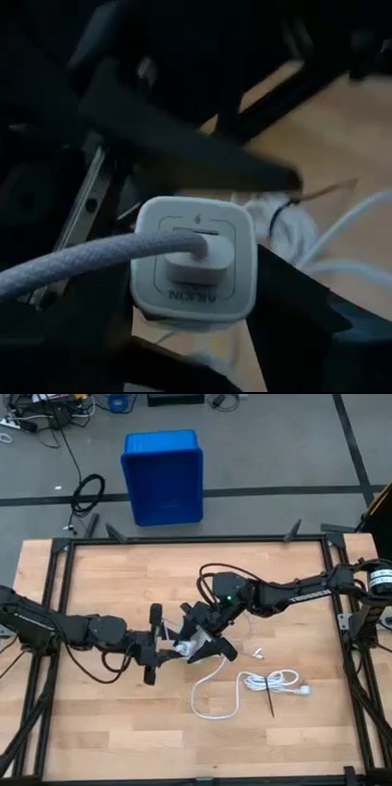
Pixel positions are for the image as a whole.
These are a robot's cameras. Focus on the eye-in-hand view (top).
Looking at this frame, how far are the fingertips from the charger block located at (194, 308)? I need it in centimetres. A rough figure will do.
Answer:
about 3cm
